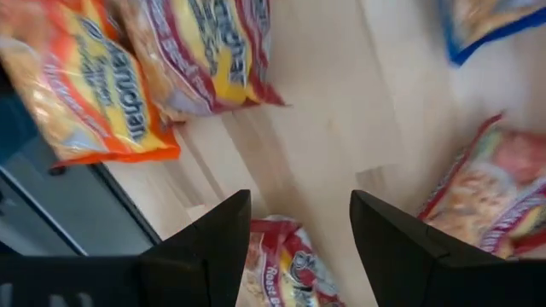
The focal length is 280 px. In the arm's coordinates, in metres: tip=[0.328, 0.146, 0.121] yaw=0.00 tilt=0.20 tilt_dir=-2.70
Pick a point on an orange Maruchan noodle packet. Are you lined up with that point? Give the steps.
Orange Maruchan noodle packet: at (74, 73)
Spot straight below the gripper: (319, 110)
Error right in the picture: about -0.177 m
Error up in the picture: about 0.031 m
Picture right, in the arm's axes = (cos(yaw), sin(yaw)) = (cos(0.00), sin(0.00)) = (1.000, 0.000)
Picture up, in the arm's axes = (-sin(yaw), cos(yaw)) = (0.000, 1.000)
Move = error right * picture right + error up * picture up = -0.177 * (1.000, 0.000) + 0.031 * (0.000, 1.000) = (-0.177, 0.031) m
Goal = tip + move = (0.328, 0.146) + (-0.177, 0.031) = (0.151, 0.177) m
Length of the move = sqrt((-0.177)^2 + 0.031^2) = 0.180 m
Lined up (within 0.02 m)? 0.180 >= 0.02, so no
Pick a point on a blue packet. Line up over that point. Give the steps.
Blue packet: at (479, 20)
Spot straight below the gripper: (319, 110)
Error right in the picture: about 0.085 m
Error up in the picture: about 0.066 m
Picture right, in the arm's axes = (cos(yaw), sin(yaw)) = (cos(0.00), sin(0.00)) = (1.000, 0.000)
Picture up, in the arm's axes = (-sin(yaw), cos(yaw)) = (0.000, 1.000)
Move = error right * picture right + error up * picture up = 0.085 * (1.000, 0.000) + 0.066 * (0.000, 1.000) = (0.085, 0.066) m
Goal = tip + move = (0.328, 0.146) + (0.085, 0.066) = (0.413, 0.212) m
Length of the move = sqrt(0.085^2 + 0.066^2) = 0.108 m
Already lined up (within 0.02 m)? 0.108 >= 0.02, so no
